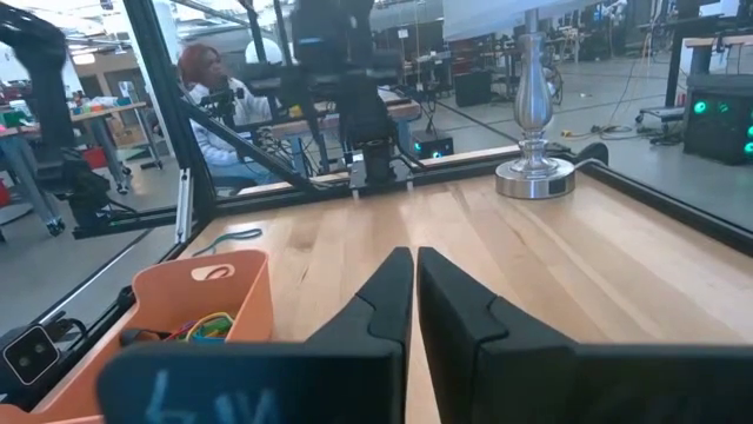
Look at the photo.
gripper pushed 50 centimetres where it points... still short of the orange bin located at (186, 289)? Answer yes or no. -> no
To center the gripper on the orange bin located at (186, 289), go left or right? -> left
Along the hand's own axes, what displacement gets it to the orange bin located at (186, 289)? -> 21.4 centimetres left; 16.6 centimetres down; 25.6 centimetres forward
